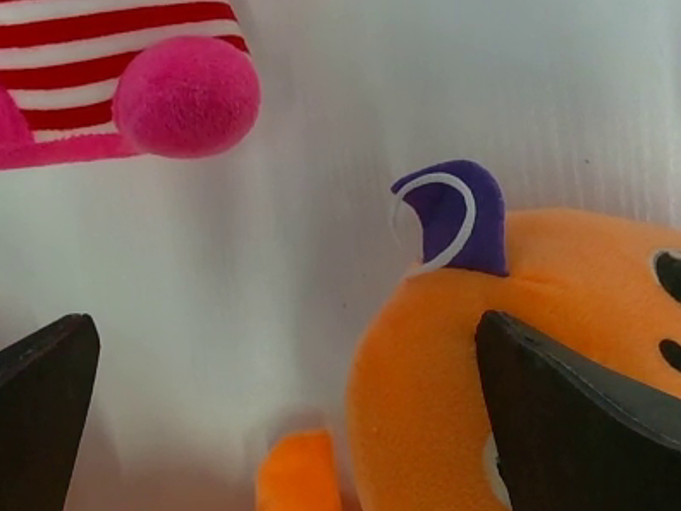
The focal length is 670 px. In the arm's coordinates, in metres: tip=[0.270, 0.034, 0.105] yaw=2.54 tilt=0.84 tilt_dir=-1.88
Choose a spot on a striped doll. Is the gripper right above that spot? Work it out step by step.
Striped doll: at (109, 50)
Where the gripper would land: (369, 282)
Error right in the image ~ -0.063 m
Error up in the image ~ 0.072 m
Image right, in the arm's axes = (cos(yaw), sin(yaw)) = (cos(2.54), sin(2.54)) = (-0.824, 0.566)
Image up, in the arm's axes = (-sin(yaw), cos(yaw)) = (-0.566, -0.824)
Move = error right * image right + error up * image up = -0.063 * (-0.824, 0.566) + 0.072 * (-0.566, -0.824) = (0.011, -0.095) m
New position = tip + move = (0.270, 0.034) + (0.011, -0.095) = (0.281, -0.061) m
Distance to move = sqrt(0.011**2 + (-0.095)**2) = 0.096 m
Lined up (within 0.02 m)? 0.096 >= 0.02, so no
